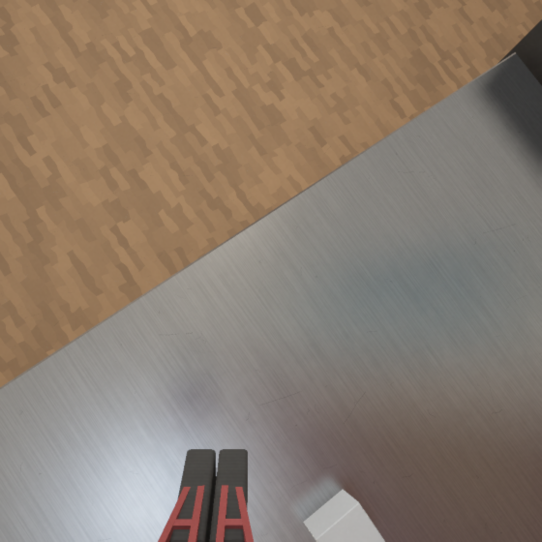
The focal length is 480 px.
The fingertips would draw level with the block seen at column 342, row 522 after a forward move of 0.182 m.
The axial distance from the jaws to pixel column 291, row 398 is 0.266 m.
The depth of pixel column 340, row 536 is 0.380 m.
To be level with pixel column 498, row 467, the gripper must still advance 0.253 m.
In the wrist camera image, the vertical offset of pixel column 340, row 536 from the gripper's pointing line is 0.235 m down.
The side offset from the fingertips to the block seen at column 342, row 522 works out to 0.076 m right.
